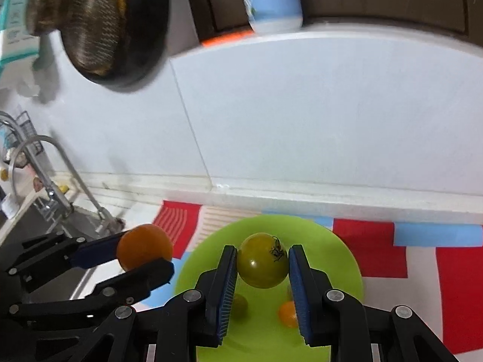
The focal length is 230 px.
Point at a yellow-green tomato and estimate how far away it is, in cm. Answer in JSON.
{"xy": [262, 260], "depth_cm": 11.1}
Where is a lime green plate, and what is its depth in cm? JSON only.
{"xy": [260, 351], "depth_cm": 19.4}
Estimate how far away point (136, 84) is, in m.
0.265
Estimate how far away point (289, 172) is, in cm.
29.8
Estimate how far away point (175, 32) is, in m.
0.223
